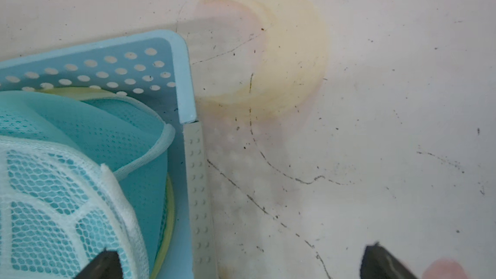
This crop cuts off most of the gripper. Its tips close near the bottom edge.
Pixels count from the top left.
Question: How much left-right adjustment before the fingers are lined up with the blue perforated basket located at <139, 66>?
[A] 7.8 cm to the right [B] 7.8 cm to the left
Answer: [B] 7.8 cm to the left

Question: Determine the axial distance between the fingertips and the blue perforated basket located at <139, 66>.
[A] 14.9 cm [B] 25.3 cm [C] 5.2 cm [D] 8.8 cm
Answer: [A] 14.9 cm

